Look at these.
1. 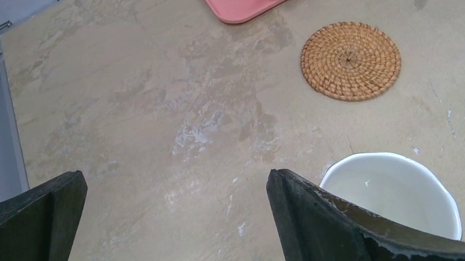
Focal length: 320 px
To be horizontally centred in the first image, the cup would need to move left.
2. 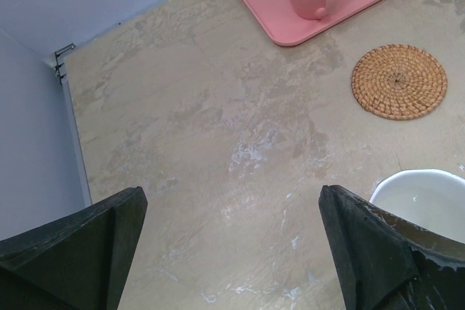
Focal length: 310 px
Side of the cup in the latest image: right.
